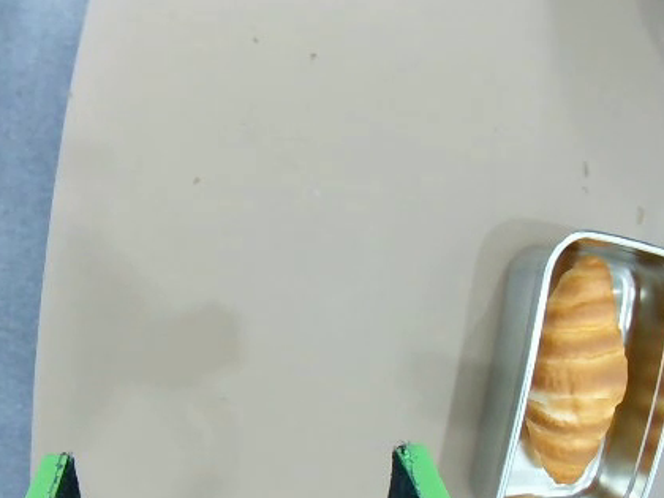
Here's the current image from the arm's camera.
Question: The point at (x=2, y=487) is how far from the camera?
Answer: Estimated at 102 cm.

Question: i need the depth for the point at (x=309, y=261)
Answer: Looks like 31 cm.

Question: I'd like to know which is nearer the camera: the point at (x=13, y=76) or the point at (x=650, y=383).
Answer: The point at (x=650, y=383), by the look of it.

